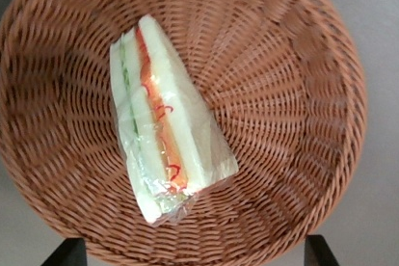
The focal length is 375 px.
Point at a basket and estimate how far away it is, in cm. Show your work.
Pixel: (318, 67)
Edges: (3, 158), (352, 42)
Size in pixels = √((352 - 3)² + (158 - 42)²) = 368 px
Actual size ≈ 28.5 cm
Depth = focal length · actual size / size in pixels = 375 · 28.5 / 368 = 29.0 cm
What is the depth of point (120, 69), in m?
0.282
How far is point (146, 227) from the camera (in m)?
0.355
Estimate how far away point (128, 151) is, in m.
0.251
